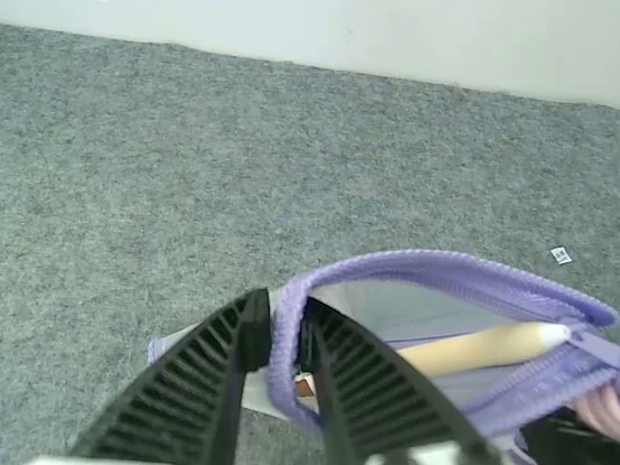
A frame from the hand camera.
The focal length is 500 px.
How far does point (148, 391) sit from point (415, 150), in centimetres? 31.0 centimetres
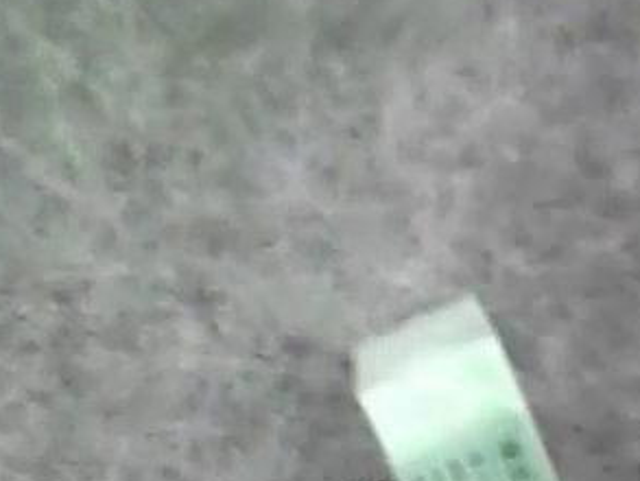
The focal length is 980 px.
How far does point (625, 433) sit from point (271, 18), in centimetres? 6.4 centimetres
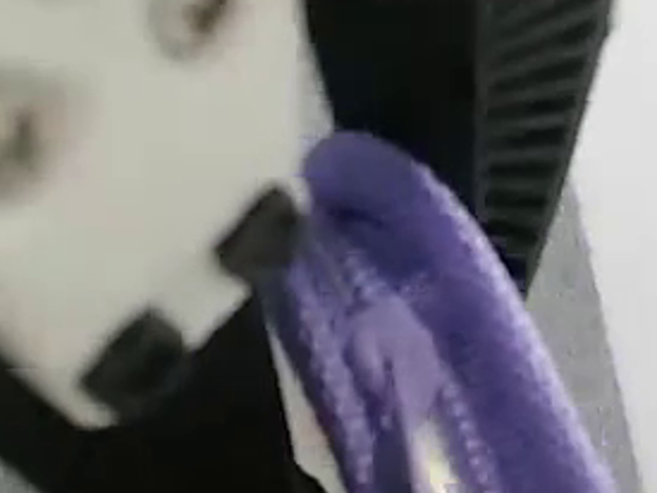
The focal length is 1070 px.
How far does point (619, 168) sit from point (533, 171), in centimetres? 39.8 centimetres
